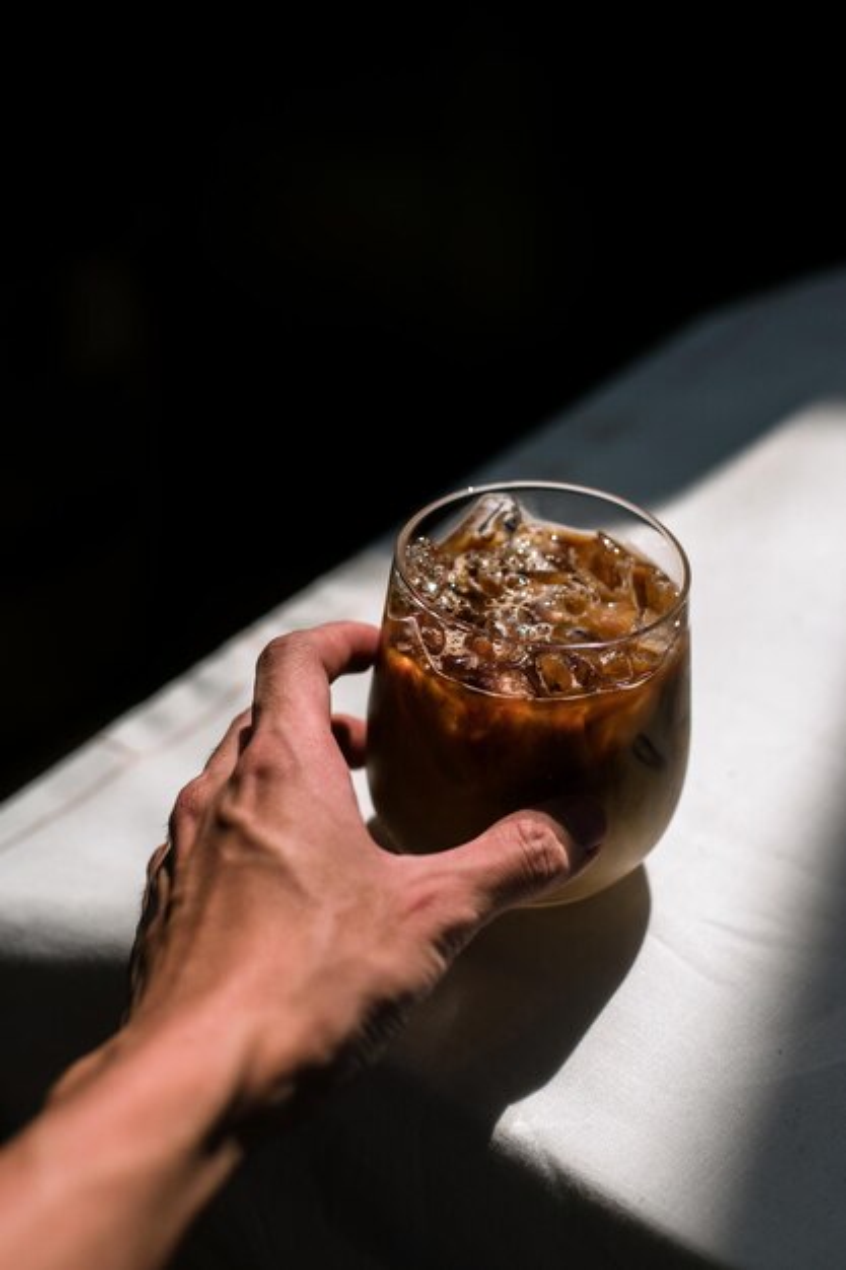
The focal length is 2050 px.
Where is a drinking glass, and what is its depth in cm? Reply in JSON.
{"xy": [530, 672], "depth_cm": 51.1}
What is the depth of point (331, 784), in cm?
50.0
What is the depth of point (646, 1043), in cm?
52.3
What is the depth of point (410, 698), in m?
0.533
